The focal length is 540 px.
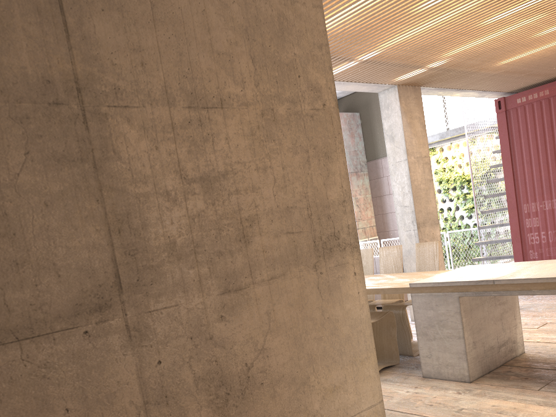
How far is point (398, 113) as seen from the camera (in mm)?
7592

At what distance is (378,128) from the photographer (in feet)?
50.6

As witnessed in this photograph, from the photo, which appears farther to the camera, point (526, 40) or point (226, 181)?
point (526, 40)

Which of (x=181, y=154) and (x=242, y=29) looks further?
(x=242, y=29)

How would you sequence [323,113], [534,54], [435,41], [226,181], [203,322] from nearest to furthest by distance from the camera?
[203,322], [226,181], [323,113], [435,41], [534,54]

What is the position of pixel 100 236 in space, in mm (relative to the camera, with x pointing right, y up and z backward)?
(-797, -127, -2459)

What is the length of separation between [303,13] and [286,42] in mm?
259

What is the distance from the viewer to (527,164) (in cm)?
926

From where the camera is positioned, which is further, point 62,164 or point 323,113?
point 323,113

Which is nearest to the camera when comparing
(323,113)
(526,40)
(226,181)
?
(226,181)

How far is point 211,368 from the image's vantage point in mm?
2700

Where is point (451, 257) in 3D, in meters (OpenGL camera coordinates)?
(3.76, -1.06, -11.64)

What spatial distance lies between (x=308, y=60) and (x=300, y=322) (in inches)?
61.9

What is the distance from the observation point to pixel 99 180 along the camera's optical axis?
250 cm

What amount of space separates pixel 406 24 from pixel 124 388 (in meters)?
4.25

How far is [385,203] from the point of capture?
1540 cm

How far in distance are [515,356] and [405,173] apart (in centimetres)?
318

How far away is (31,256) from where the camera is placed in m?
2.26

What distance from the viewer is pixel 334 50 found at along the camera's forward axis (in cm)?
565

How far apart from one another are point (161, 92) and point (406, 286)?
125 inches

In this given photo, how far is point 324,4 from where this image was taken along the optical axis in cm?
450

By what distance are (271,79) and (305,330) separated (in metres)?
1.46

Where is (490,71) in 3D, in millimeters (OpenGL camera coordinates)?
(2899, 1843, -7715)
